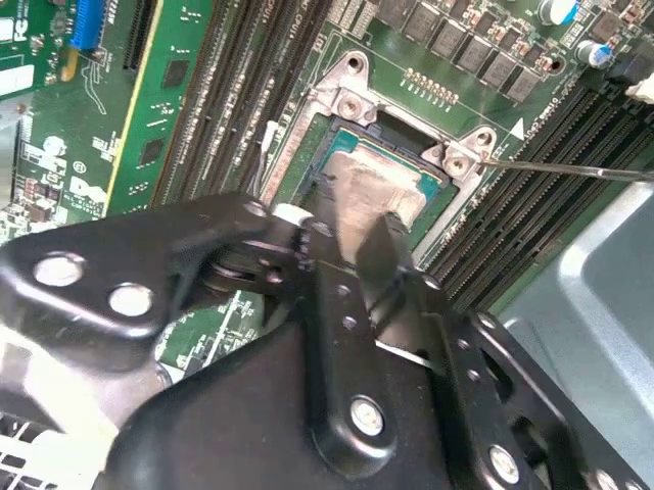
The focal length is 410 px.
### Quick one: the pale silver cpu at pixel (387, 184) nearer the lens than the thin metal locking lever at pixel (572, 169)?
no

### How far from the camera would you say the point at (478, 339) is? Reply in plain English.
The point at (478, 339) appears at a camera distance of 10.8 centimetres.

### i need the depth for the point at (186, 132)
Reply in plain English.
The point at (186, 132) is at a depth of 15.3 centimetres.

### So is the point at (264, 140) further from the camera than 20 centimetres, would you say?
no

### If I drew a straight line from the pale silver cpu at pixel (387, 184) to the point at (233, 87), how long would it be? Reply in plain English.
Straight-line distance, the pale silver cpu at pixel (387, 184) to the point at (233, 87): 6.7 centimetres.

